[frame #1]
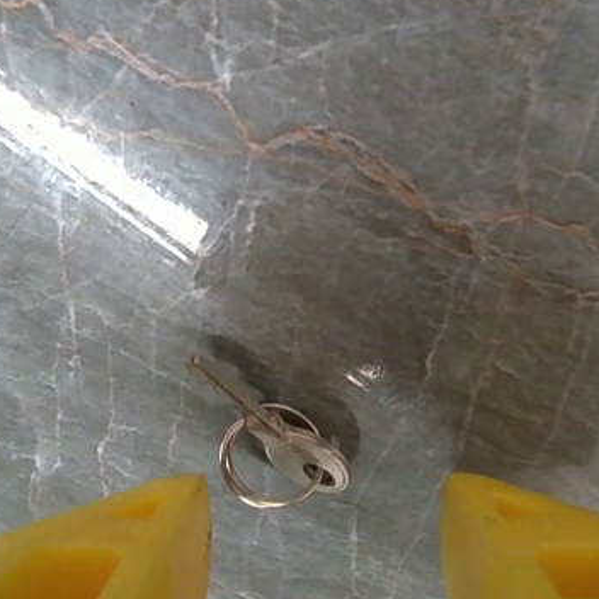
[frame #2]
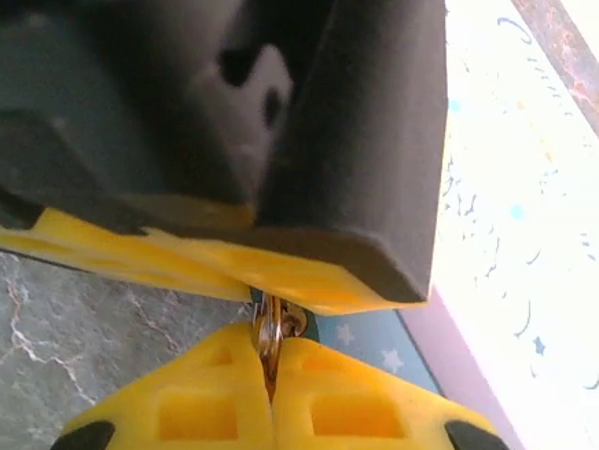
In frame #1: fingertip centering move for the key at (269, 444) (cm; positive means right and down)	[-0.9, -0.1]
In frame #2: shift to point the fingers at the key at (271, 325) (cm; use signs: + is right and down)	[-0.1, -0.9]
